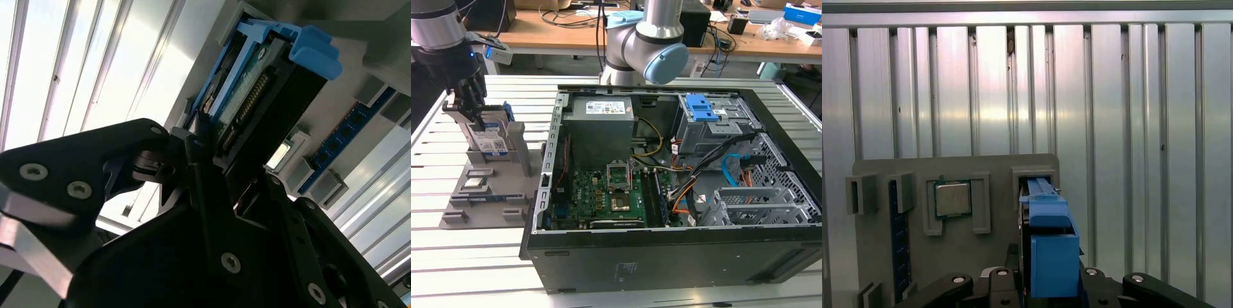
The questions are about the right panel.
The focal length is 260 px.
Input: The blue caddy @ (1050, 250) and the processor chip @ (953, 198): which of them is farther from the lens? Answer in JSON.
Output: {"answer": "processor chip"}
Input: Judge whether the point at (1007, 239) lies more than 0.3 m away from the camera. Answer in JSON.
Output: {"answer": false}
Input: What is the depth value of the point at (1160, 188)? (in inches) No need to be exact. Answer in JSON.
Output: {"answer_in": 11}
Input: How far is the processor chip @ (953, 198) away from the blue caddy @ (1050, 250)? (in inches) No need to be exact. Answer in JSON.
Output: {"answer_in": 6}
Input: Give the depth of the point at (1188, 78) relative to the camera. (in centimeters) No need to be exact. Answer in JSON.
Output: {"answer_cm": 27}
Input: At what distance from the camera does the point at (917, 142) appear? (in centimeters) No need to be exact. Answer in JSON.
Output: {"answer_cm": 26}
